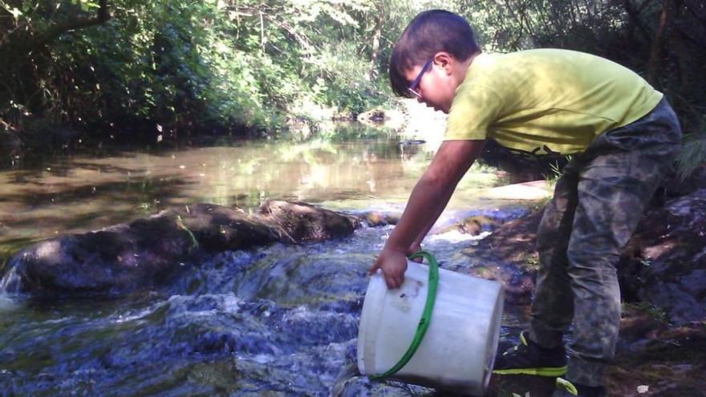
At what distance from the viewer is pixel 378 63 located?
114 ft

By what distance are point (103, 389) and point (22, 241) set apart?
2.98 m

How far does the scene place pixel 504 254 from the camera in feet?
15.1

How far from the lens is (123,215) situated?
21.5ft

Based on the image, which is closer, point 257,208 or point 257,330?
point 257,330

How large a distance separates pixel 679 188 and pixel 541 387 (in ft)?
8.84

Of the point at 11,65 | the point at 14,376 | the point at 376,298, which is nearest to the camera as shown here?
the point at 376,298

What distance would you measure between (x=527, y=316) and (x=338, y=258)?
72.3 inches

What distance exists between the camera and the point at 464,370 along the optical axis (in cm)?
200

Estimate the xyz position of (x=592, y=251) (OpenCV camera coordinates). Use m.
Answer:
(0.78, 0.17, 2.06)

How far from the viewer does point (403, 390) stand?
2.38 metres

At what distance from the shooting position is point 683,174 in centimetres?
435

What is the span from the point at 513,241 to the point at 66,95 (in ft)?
35.5

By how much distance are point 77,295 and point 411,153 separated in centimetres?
1036

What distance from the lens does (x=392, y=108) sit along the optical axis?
32.1 metres

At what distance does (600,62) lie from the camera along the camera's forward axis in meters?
2.24

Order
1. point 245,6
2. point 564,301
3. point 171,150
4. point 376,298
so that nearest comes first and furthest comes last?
1. point 376,298
2. point 564,301
3. point 171,150
4. point 245,6

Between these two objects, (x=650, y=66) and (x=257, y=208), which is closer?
(x=650, y=66)

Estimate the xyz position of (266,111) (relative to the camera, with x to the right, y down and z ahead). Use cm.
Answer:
(-264, -267, 1920)

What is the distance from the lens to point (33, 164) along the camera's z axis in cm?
982

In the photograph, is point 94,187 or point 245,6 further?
point 245,6

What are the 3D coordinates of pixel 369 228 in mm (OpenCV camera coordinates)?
(174, 323, 6652)

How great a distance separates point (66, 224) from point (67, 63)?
747 cm
